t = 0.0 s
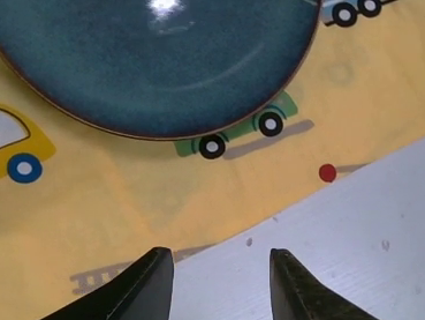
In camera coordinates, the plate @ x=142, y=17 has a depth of 11.6 inches.
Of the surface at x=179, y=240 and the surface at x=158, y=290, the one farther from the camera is the surface at x=179, y=240.
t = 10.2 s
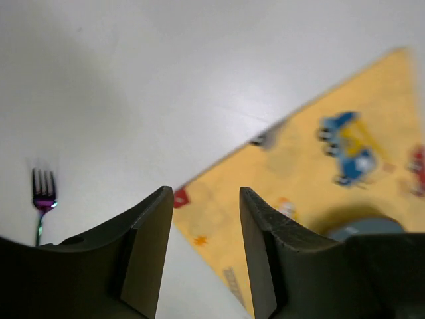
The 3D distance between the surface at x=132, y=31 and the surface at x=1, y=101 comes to 5.5 inches.
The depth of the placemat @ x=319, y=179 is 14.2 inches.
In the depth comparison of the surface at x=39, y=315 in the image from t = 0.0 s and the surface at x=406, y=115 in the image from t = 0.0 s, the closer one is the surface at x=39, y=315 in the image from t = 0.0 s.
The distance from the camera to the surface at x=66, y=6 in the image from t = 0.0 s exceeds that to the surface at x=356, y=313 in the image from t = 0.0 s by 7.7 inches.
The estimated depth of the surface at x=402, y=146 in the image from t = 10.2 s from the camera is 15.0 inches.
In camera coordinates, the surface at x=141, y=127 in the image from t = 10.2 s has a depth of 11.0 inches.
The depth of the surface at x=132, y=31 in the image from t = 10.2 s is 9.8 inches.
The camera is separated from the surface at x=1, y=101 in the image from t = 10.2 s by 9.5 inches.
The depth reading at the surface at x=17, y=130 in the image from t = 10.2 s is 9.9 inches.
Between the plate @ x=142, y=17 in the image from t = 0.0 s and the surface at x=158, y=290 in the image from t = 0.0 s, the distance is 8.4 inches.
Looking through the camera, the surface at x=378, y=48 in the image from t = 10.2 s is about 12.5 inches away.
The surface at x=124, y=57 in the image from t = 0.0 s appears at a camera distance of 11.4 inches.
